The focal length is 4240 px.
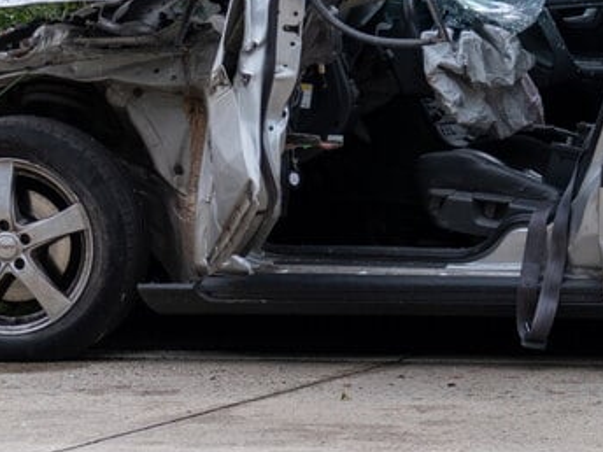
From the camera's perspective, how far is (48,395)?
14.0 metres

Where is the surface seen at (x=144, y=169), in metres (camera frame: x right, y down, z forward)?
(-0.56, -0.20, 15.25)

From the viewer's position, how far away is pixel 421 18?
15.8 m

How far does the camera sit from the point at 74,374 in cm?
1471

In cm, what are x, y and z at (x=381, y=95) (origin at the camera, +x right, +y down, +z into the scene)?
(29, -47, 1525)

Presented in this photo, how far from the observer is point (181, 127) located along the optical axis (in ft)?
49.1

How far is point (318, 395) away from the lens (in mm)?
13841

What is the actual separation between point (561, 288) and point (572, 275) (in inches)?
3.3

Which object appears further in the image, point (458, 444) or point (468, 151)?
point (468, 151)

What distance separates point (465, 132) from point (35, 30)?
62.4 inches

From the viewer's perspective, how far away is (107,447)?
1234cm

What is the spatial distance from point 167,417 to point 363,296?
1.20 meters

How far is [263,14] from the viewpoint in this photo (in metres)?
14.1

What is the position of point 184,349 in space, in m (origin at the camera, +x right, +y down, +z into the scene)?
(-0.43, 0.46, 15.81)

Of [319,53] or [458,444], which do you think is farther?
[319,53]

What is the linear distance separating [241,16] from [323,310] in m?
1.05

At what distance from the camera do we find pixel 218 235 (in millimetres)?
14277

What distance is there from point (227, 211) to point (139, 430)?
60.1 inches

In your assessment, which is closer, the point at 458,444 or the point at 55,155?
the point at 458,444

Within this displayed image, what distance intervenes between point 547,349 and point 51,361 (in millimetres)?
1807

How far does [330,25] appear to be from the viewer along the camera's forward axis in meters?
14.2
